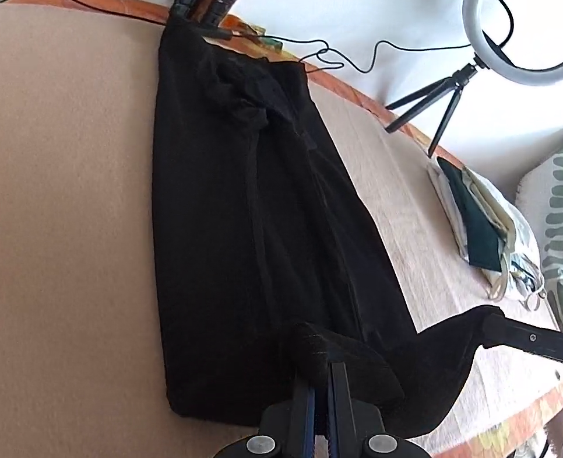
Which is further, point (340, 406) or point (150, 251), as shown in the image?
point (150, 251)

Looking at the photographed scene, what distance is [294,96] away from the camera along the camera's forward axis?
0.416 metres

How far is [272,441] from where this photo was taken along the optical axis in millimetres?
76

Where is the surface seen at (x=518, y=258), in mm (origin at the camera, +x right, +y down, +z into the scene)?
(395, 39, 502)

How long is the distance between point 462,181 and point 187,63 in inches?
18.15

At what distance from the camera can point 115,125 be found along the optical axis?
26.1cm

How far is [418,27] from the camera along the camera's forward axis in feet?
1.777

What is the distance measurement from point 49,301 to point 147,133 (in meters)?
0.162

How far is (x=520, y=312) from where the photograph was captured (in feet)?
1.640

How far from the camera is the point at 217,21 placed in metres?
0.447

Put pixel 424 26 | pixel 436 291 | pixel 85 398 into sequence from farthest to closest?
pixel 424 26, pixel 436 291, pixel 85 398

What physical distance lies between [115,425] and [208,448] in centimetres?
5.1

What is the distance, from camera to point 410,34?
554 millimetres

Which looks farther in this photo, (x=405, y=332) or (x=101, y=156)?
(x=405, y=332)

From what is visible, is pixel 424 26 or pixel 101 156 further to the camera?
pixel 424 26

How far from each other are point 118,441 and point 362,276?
225mm

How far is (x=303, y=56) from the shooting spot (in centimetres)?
58.1

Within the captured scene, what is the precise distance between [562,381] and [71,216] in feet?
2.584

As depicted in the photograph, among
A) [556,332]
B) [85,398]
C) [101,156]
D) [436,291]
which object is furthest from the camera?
[436,291]

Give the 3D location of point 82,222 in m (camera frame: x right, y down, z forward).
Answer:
(-0.124, -0.008, 0.198)

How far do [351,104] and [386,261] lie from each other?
0.343 meters

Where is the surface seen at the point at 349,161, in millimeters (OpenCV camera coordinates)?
(82, -84, 429)

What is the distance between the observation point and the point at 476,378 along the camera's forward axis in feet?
1.023
